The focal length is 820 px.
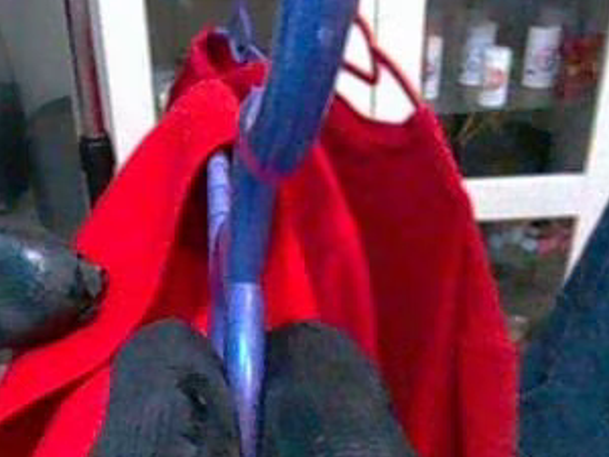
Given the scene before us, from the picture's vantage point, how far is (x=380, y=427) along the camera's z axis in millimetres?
72

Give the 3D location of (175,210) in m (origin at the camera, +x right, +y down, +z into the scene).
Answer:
(-0.026, -0.003, 0.156)

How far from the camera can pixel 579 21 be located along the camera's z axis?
1120mm

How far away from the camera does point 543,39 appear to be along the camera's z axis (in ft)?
3.680

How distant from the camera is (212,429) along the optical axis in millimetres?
68

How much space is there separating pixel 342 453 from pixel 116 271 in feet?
0.349

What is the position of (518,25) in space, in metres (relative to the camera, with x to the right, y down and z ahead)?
(0.271, -0.262, 1.133)

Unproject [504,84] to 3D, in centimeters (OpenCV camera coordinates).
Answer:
(26.0, -19.1, 115.8)

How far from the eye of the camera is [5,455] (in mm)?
144

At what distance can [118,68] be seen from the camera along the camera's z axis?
1025mm

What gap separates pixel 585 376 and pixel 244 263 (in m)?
0.632

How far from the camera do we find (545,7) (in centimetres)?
111.7

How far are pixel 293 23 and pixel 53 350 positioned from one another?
0.108 meters

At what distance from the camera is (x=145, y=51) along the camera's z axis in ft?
3.358

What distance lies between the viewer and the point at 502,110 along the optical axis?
1184mm

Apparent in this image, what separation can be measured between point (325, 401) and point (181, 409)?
0.045ft
